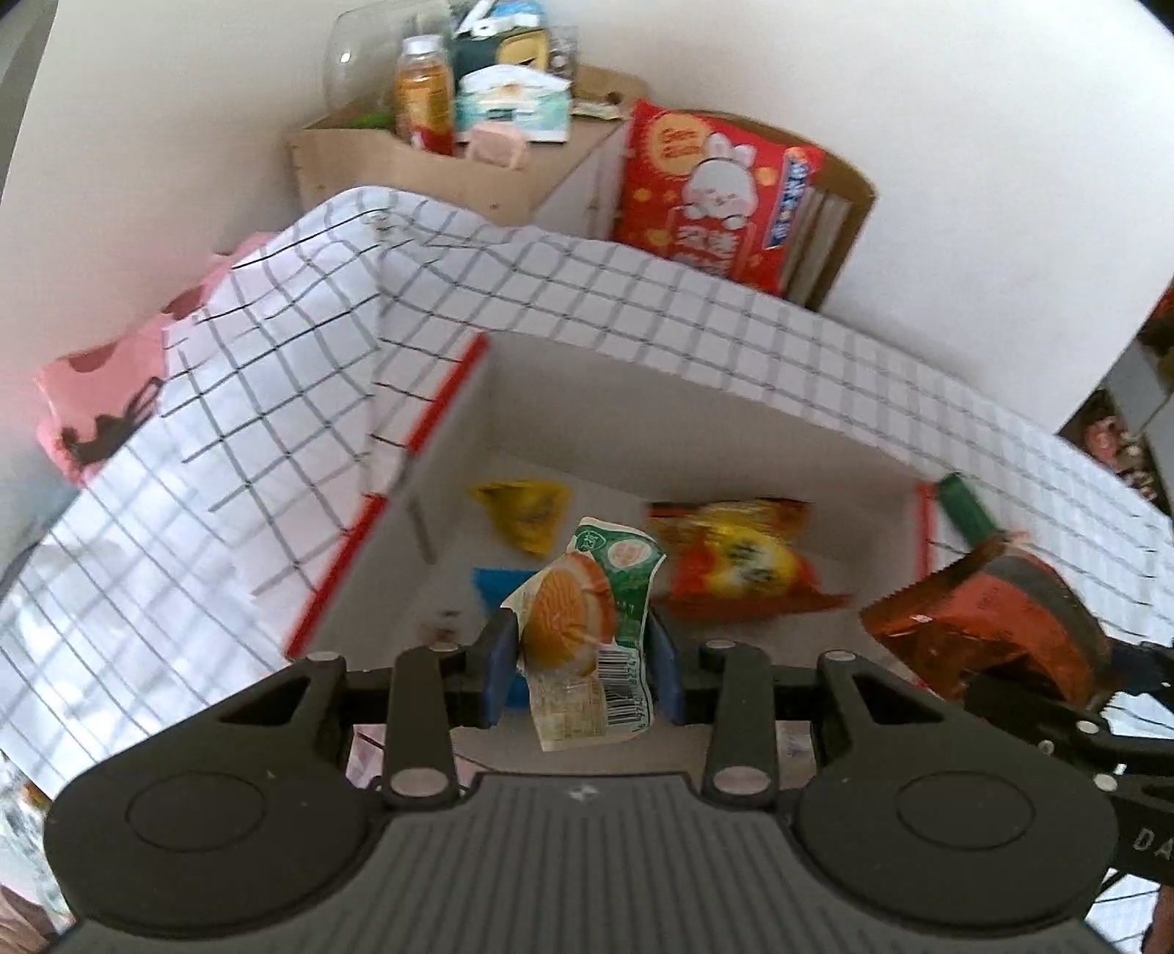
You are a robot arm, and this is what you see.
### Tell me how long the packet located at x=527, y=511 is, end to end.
About 5.6 cm.

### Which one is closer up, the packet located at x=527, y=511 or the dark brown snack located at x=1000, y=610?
That's the dark brown snack.

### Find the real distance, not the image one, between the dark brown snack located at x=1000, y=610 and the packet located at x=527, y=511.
Roughly 25.5 cm in a straight line.

